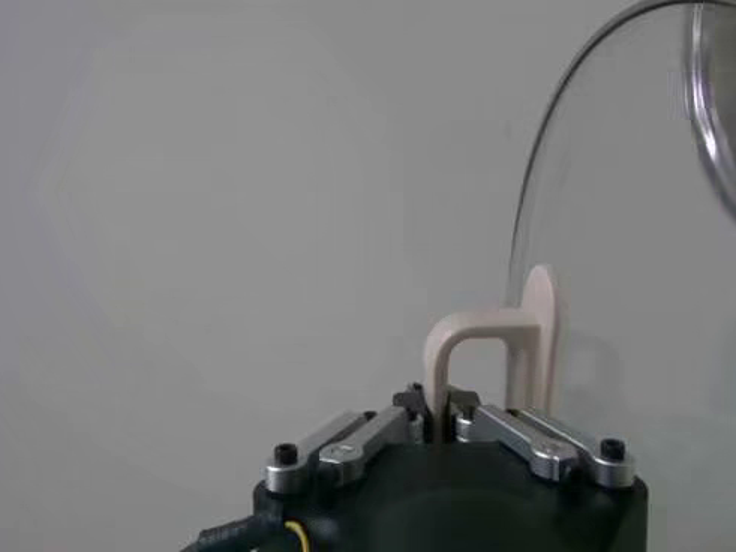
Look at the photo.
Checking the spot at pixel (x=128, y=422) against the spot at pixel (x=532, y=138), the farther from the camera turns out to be the spot at pixel (x=128, y=422).
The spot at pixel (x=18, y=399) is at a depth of 0.67m.
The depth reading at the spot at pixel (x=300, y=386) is 0.60m.
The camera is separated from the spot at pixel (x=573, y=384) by 0.50m.
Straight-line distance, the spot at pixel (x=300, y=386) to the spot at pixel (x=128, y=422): 0.24m.
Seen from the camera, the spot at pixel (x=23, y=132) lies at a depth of 0.60m.
